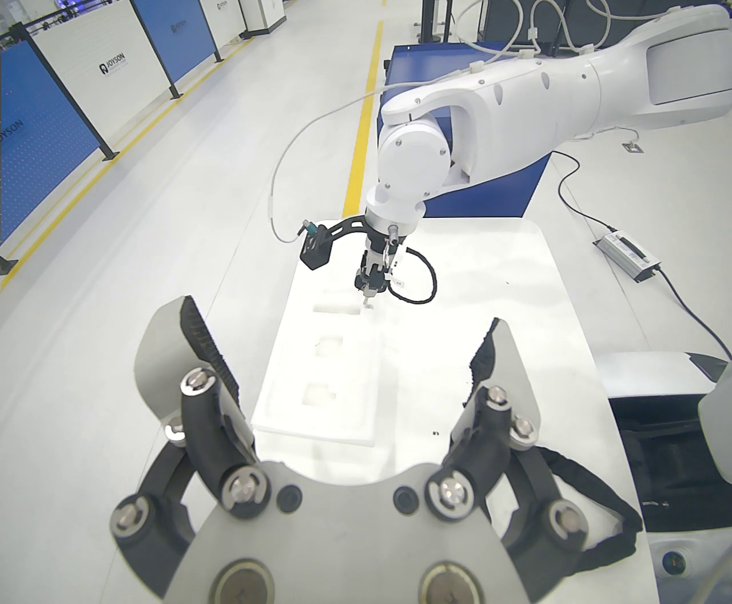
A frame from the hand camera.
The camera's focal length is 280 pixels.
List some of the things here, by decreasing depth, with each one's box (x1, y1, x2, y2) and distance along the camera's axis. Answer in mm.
1. white partition panel: [201, 0, 246, 49]; 3956 mm
2. blue partition panel: [134, 0, 216, 82]; 3131 mm
3. white partition panel: [34, 0, 169, 137]; 2340 mm
4. silver power adapter: [594, 230, 660, 283]; 1246 mm
5. blue partition panel: [381, 42, 549, 217]; 698 mm
6. white foam tray: [252, 248, 383, 446]; 474 mm

